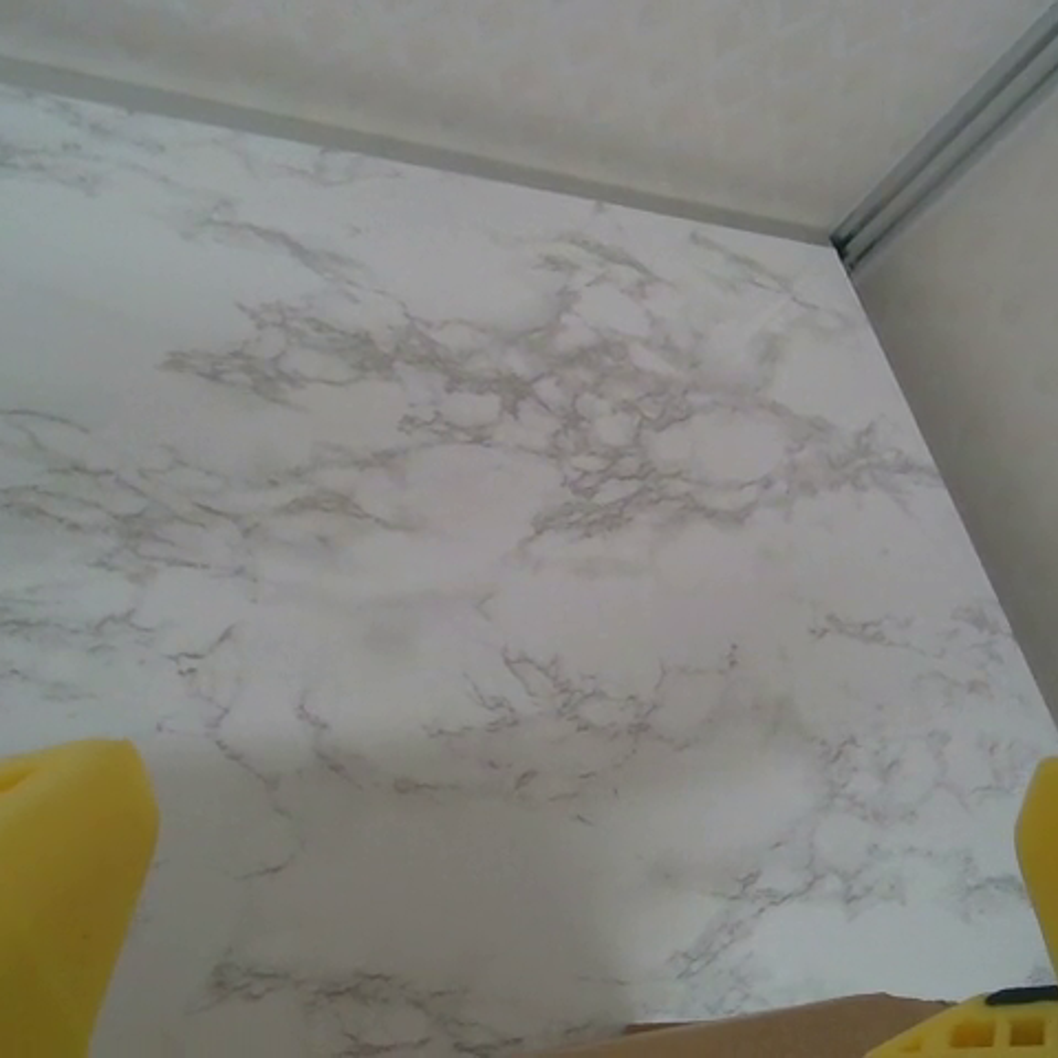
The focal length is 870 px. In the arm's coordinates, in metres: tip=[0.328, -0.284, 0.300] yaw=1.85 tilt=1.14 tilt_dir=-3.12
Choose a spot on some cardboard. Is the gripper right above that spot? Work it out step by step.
Cardboard: at (849, 1026)
Spot straight below the gripper: (206, 972)
Error right in the image: about 0.150 m
Error up in the image: about -0.016 m
Image right, in the arm's axes = (cos(yaw), sin(yaw)) = (cos(1.85), sin(1.85)) = (-0.276, 0.961)
Image up, in the arm's axes = (-sin(yaw), cos(yaw)) = (-0.961, -0.276)
Move = error right * image right + error up * image up = 0.150 * (-0.276, 0.961) + (-0.016) * (-0.961, -0.276) = (-0.026, 0.149) m
New position = tip + move = (0.328, -0.284) + (-0.026, 0.149) = (0.302, -0.135) m
Distance to move = sqrt((-0.026)^2 + 0.149^2) = 0.151 m
Lined up (within 0.02 m)? 0.151 >= 0.02, so no
